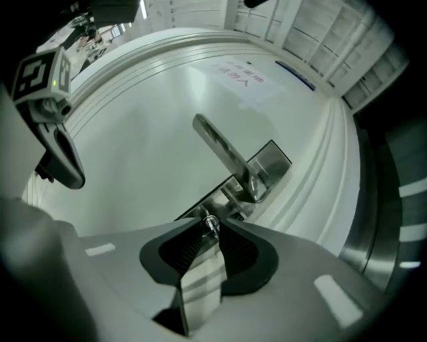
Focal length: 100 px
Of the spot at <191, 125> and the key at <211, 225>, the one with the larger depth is the spot at <191, 125>.
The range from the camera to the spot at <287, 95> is 10.7 inches.
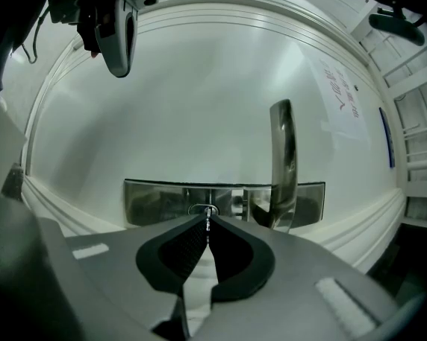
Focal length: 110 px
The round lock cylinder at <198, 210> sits 6.1 inches from the camera.
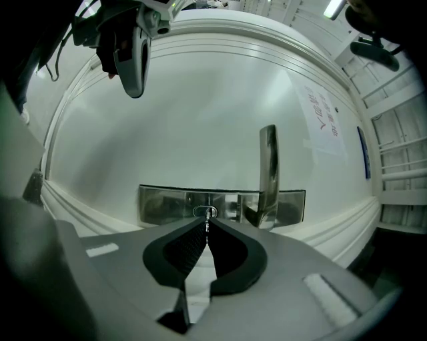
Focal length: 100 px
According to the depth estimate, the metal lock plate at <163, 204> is 6.6 inches from the camera.
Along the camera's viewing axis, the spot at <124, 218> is 6.5 inches out.
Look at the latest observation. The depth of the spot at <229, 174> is 7.2 inches.
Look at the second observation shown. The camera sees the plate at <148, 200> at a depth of 6.2 inches.
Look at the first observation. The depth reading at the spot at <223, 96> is 9.2 inches.
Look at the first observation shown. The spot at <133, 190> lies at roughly 6.4 inches from the camera.
